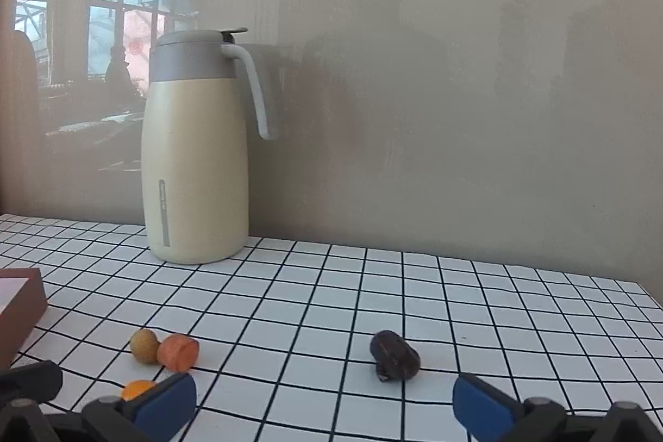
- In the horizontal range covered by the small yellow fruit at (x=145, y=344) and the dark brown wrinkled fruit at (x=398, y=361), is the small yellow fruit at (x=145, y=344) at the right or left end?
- left
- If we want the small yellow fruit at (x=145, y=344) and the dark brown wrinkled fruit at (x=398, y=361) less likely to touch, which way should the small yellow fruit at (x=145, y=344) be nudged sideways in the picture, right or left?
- left
